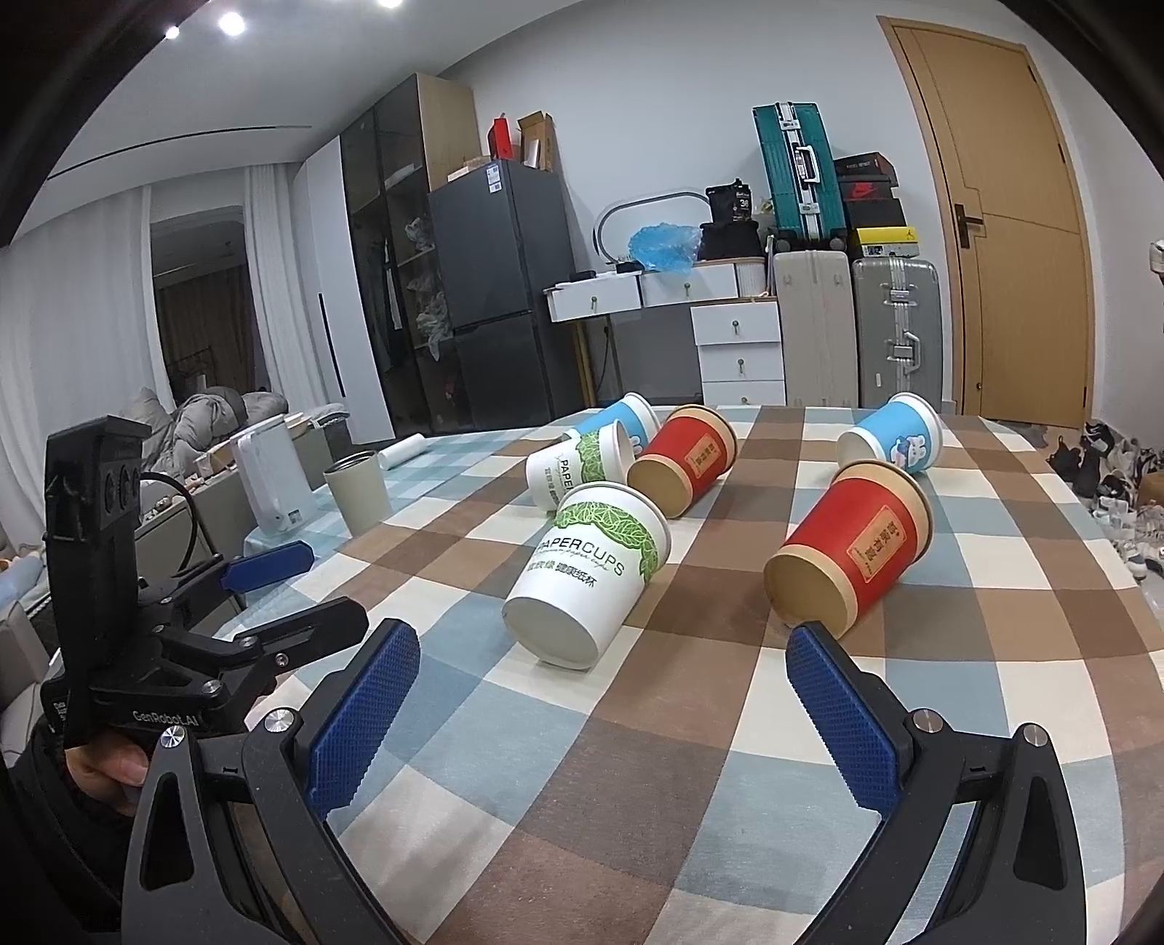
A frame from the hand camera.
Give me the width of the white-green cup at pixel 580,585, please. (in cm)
roughly 5.6 centimetres

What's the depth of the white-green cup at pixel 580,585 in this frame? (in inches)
roughly 7.7 inches

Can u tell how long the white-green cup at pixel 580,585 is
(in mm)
roughly 99 millimetres

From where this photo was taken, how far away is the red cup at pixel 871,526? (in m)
roughly 0.189 metres

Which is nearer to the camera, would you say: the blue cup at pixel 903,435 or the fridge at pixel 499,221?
the blue cup

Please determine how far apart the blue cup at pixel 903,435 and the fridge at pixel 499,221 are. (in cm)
roughly 218.3 centimetres

